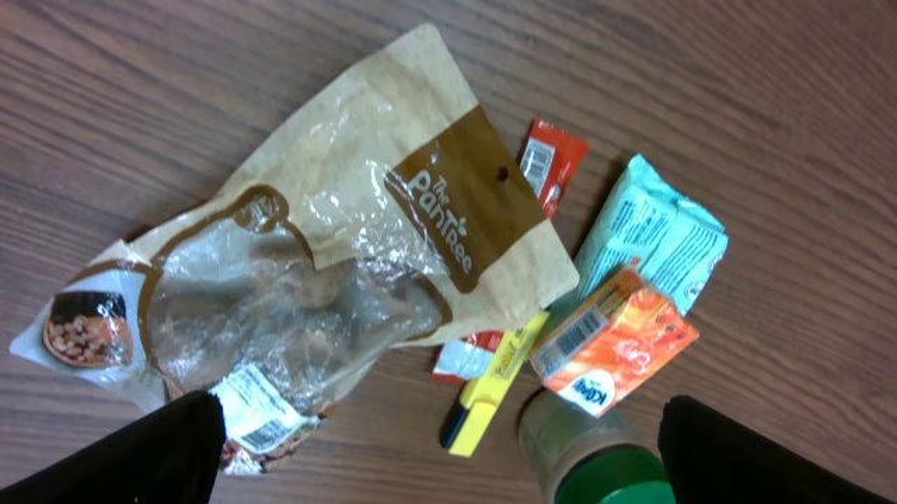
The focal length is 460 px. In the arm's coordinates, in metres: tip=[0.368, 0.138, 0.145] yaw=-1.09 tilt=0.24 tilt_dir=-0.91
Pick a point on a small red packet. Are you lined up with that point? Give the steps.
Small red packet: pixel (555, 151)
Spot straight below the gripper: (382, 226)
Error right in the image ≈ 0.091 m
Error up in the image ≈ 0.028 m
Image right, in the arm's axes = (cos(yaw), sin(yaw)) = (cos(-1.09), sin(-1.09)) = (0.462, -0.887)
Image up, in the arm's axes = (-sin(yaw), cos(yaw)) = (0.887, 0.462)
Move = error right · image right + error up · image up = 0.091 · (0.462, -0.887) + 0.028 · (0.887, 0.462) = (0.067, -0.068) m
New position = tip + move = (0.368, 0.138) + (0.067, -0.068) = (0.435, 0.070) m
Length of the move = √(0.067² + (-0.068)²) = 0.095 m
Lined up (within 0.02 m)? 0.095 ≥ 0.02, so no
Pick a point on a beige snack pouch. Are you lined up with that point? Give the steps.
Beige snack pouch: pixel (359, 247)
Spot straight below the gripper: (382, 226)
Error right in the image ≈ -0.010 m
Error up in the image ≈ -0.009 m
Image right, in the arm's axes = (cos(yaw), sin(yaw)) = (cos(-1.09), sin(-1.09)) = (0.462, -0.887)
Image up, in the arm's axes = (-sin(yaw), cos(yaw)) = (0.887, 0.462)
Move = error right · image right + error up · image up = -0.010 · (0.462, -0.887) + (-0.009) · (0.887, 0.462) = (-0.013, 0.005) m
New position = tip + move = (0.368, 0.138) + (-0.013, 0.005) = (0.355, 0.143) m
Length of the move = √((-0.013)² + 0.005²) = 0.014 m
Lined up (within 0.02 m)? 0.014 < 0.02, so yes
